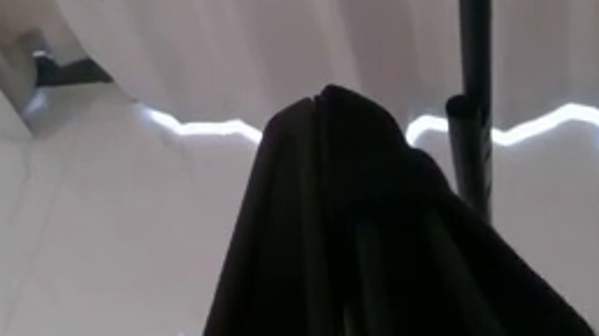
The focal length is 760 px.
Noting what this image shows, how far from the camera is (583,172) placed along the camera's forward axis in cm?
133.1

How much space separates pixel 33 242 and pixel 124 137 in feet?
0.935

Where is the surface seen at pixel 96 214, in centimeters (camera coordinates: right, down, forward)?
(-40.6, 9.4, 148.8)

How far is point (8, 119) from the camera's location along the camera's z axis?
1.633 m

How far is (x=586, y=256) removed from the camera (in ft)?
4.081

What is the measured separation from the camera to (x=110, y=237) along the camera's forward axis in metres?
1.451

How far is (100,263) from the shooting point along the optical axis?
141.9 centimetres

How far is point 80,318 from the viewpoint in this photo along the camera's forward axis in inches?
53.55

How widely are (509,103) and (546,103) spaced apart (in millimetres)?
73

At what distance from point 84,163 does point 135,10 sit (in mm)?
368

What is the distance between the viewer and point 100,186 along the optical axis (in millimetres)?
1530

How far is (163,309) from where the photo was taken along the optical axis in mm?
1336

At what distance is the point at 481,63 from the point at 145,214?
3.498ft

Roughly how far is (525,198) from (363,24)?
40.7 centimetres

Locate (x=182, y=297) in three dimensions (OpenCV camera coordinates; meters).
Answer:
(-0.211, 0.232, 1.344)

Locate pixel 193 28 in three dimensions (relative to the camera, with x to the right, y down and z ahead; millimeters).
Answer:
(-207, -267, 1446)

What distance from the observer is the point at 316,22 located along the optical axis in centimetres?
133.4
